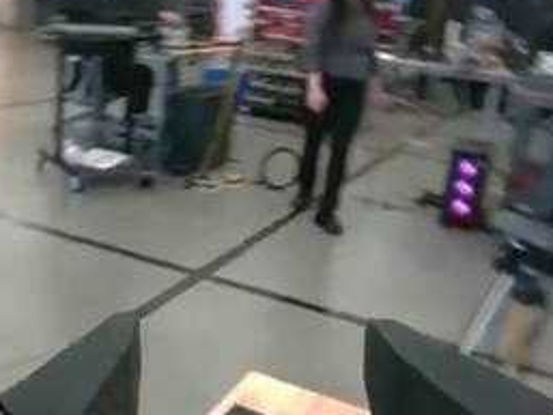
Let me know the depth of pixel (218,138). The estimated depth of pixel (218,138) from the camera is 4713 mm.
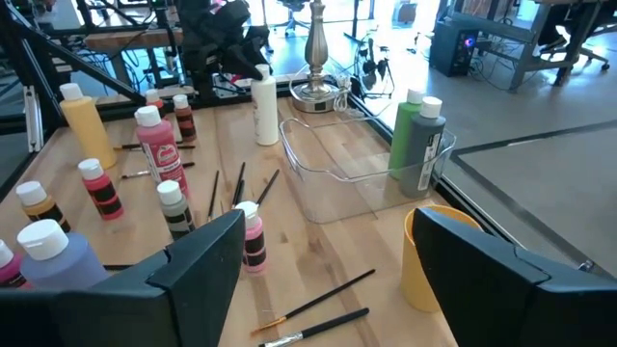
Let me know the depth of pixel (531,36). The estimated depth of pixel (531,36) from the camera is 2781 mm.
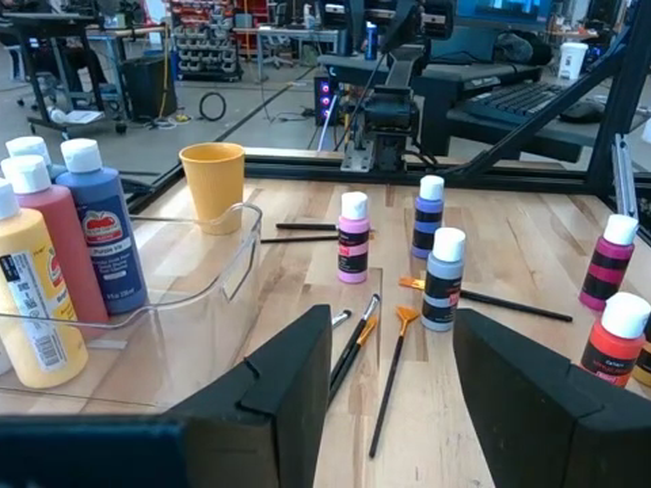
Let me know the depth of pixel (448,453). The estimated depth of pixel (448,453) from the camera is 301 mm.
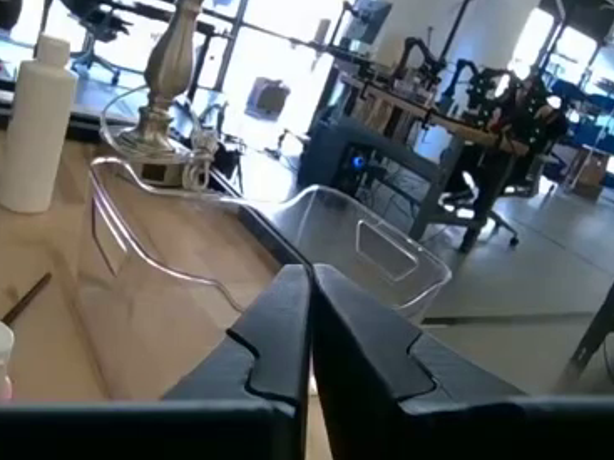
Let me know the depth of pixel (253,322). The estimated depth of pixel (253,322) from the camera is 79 mm.
